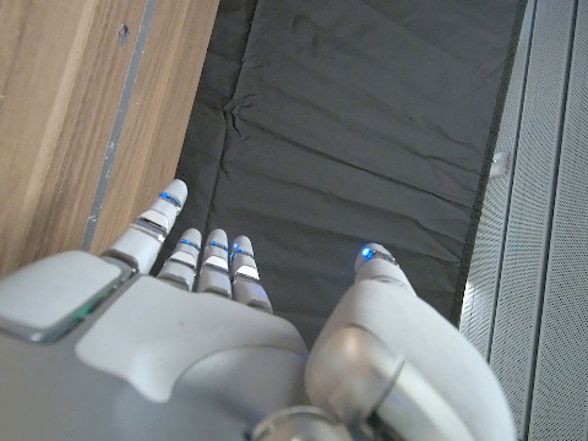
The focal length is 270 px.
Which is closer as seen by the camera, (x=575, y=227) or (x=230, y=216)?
(x=230, y=216)

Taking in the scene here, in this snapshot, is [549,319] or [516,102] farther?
[516,102]

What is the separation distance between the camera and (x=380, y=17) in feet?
2.523

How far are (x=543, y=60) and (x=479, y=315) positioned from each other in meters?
1.354

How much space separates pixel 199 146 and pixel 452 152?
28.55 inches

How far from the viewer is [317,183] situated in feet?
2.305

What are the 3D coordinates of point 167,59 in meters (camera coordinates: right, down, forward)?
(-0.156, -0.182, 0.322)

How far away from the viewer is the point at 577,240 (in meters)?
1.311

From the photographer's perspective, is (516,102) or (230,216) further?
(516,102)

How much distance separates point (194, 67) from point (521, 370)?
5.801ft

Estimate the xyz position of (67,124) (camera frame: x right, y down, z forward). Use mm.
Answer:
(-150, -59, 167)

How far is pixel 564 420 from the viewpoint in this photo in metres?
1.187

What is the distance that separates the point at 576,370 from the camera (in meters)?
1.199

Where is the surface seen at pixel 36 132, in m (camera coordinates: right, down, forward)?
(-0.148, -0.047, 0.143)

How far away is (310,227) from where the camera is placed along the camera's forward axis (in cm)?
69.2

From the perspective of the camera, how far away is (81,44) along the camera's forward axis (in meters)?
0.165

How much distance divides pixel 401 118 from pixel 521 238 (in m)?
1.186

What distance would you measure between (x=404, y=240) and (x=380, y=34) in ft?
1.715

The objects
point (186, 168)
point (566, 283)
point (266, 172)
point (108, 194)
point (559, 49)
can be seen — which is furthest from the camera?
point (559, 49)

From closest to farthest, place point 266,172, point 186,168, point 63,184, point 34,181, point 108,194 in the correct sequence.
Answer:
point 34,181 → point 63,184 → point 108,194 → point 186,168 → point 266,172

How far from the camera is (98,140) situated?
20.9cm

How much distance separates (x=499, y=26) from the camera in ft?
2.929

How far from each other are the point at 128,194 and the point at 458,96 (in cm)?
92.5
